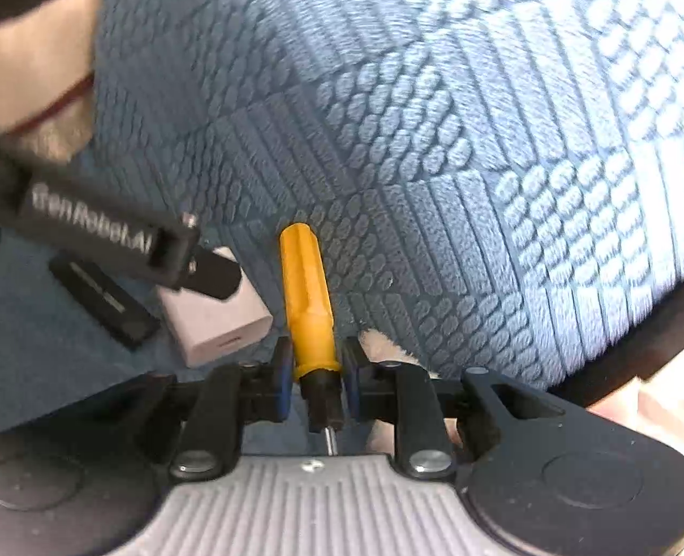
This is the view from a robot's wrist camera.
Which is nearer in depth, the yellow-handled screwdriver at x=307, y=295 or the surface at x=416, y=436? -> Between the yellow-handled screwdriver at x=307, y=295 and the surface at x=416, y=436, the one that comes first in depth is the surface at x=416, y=436.
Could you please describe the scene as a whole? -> The view looks down past a black and grey gripper whose jaws are on either side of a yellow-handled tool with a metal shaft. A white block-shaped object and a small dark object lie to the left on blue patterned fabric. A black bar with white lettering extends into view from the left, and bright light falls on the upper right.
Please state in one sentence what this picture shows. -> A gripper with two dark jaws is positioned around a yellow-handled tool resembling a screwdriver, above a blue textured fabric.
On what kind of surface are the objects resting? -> They are resting on a blue fabric with a raised, textured pattern.
